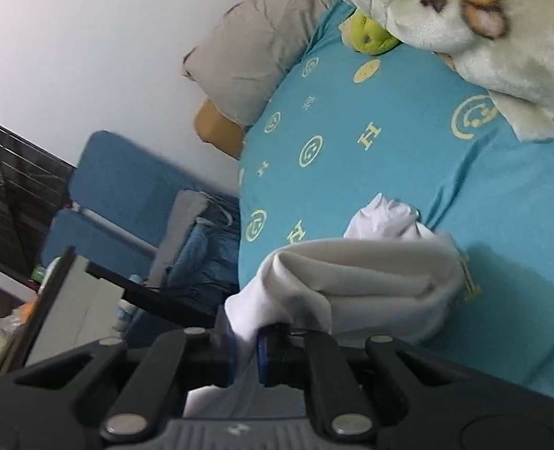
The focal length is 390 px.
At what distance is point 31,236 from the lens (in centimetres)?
171.4

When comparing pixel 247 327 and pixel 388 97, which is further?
pixel 388 97

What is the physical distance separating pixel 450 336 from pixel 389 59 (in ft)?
1.807

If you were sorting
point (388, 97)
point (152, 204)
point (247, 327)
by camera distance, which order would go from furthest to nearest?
point (152, 204) → point (388, 97) → point (247, 327)

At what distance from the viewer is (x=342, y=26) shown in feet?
3.169

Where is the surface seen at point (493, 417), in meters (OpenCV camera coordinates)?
(0.039, 0.034, 0.054)

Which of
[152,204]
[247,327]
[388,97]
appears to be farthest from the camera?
[152,204]

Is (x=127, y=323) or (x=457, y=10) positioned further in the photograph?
(x=127, y=323)

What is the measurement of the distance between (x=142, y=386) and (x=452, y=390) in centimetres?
6.0

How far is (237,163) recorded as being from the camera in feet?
5.069

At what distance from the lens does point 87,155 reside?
1427 millimetres

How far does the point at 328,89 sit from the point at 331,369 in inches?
32.73

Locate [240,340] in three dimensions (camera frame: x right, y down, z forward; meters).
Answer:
(-0.011, 0.037, 0.119)

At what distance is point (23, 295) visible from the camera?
72.72 inches

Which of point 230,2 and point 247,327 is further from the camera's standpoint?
point 230,2

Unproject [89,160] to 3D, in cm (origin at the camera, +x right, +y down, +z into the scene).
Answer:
(-76.5, -26.7, 143.4)

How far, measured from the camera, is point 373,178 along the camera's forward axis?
52.2cm

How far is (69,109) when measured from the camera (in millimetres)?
1355

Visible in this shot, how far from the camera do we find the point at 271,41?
111.2cm

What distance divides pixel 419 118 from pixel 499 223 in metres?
0.238

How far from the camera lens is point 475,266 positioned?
0.308m

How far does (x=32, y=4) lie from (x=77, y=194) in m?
0.842

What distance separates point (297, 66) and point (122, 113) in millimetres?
729
